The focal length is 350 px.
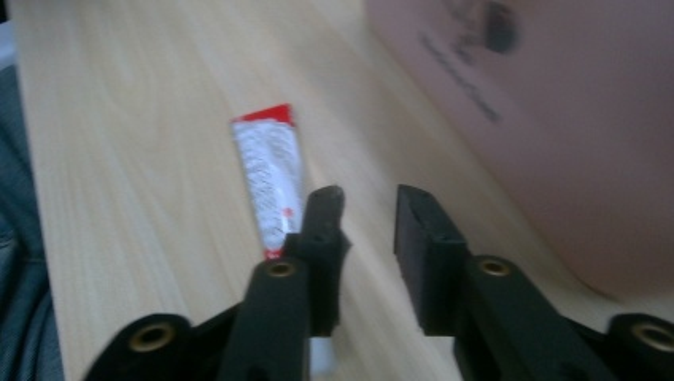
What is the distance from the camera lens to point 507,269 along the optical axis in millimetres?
67

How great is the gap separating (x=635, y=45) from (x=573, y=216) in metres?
0.064

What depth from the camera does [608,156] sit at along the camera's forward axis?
0.097 m

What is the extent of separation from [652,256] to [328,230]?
96mm

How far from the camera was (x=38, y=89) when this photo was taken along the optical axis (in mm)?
214

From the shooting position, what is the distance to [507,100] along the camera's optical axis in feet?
0.411

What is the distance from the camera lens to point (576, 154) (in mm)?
107

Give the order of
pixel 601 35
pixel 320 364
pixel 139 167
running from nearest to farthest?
pixel 601 35 → pixel 320 364 → pixel 139 167

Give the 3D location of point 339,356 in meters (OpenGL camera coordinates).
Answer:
(0.001, -0.063, -0.131)

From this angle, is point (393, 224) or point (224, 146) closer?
point (393, 224)

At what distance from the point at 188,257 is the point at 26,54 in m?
0.203

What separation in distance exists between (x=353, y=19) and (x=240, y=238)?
0.157 m

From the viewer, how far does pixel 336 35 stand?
0.215m

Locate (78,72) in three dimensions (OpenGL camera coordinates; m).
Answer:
(-0.165, 0.076, -0.219)

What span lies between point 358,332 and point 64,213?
0.507ft

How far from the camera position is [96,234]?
163 mm

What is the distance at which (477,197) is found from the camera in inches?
6.15

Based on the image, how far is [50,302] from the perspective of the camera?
0.215m

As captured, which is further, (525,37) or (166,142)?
(166,142)

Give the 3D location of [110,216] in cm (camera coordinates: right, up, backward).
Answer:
(-11.0, -1.3, -16.7)

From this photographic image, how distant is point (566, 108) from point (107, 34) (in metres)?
0.275

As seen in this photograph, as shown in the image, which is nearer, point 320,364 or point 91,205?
point 320,364

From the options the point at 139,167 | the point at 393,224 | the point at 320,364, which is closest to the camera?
the point at 320,364
